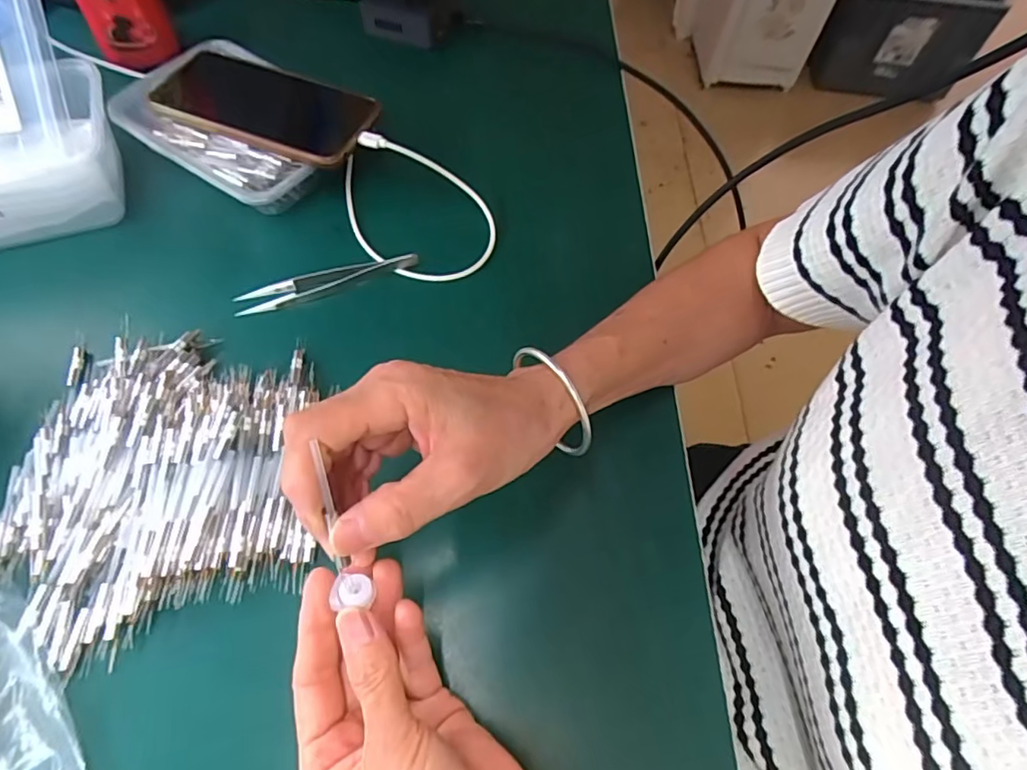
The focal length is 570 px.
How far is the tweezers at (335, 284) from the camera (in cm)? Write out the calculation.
Edge pixels: (234, 302), (416, 255)
True size parallel to the image plane ~ 13.1 cm
Size in pixels = sqrt((416 - 234)**2 + (302 - 255)**2) = 188 px
Distance = focal length * true size / size in pixels = 570 * 13.1 / 188 = 39.7 cm
